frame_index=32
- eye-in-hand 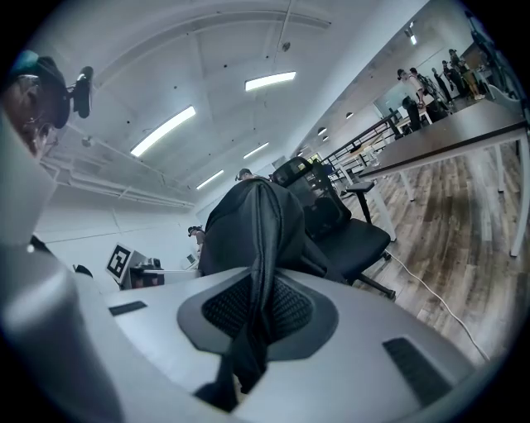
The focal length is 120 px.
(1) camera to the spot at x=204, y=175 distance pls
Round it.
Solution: About 4.9 m from the camera.
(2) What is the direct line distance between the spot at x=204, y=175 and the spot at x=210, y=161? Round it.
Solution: 0.6 m
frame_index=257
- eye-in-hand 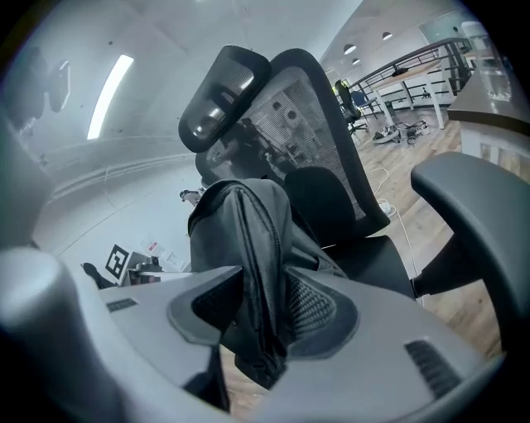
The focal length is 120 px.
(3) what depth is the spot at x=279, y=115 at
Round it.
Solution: The spot at x=279, y=115 sits about 0.3 m away.
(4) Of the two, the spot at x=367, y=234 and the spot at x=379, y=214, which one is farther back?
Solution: I'd go with the spot at x=367, y=234.
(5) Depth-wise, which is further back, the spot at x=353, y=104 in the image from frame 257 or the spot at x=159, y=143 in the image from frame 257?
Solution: the spot at x=159, y=143 in the image from frame 257
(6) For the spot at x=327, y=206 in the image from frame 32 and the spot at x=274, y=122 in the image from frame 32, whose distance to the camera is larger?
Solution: Probably the spot at x=274, y=122 in the image from frame 32.
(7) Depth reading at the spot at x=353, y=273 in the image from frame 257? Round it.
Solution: Close to 0.3 m.
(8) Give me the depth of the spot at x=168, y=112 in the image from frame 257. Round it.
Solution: 2.5 m or so.
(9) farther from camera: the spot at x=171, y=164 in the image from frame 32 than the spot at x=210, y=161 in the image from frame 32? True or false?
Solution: False
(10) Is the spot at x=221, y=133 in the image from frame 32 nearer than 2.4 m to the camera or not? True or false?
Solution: False
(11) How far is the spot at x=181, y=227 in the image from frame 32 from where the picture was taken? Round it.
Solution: Looks like 3.9 m.
